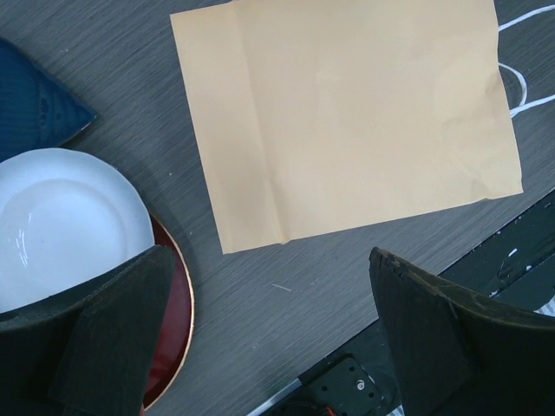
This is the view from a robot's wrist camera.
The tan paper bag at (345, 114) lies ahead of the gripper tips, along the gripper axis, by 16.4 centimeters.
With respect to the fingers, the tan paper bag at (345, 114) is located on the right.
